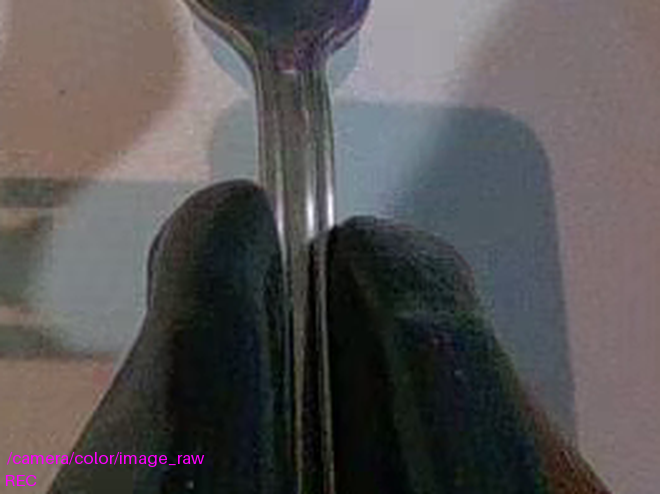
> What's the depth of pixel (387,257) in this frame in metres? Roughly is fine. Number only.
0.09
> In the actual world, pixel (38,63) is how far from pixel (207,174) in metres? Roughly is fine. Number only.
0.03
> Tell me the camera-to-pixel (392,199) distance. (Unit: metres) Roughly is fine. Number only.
0.14
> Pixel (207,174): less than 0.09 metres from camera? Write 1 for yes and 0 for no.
0
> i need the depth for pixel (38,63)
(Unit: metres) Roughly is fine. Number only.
0.13
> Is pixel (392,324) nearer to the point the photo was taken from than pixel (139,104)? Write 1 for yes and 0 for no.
1
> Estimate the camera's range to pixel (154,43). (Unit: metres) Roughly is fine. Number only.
0.14
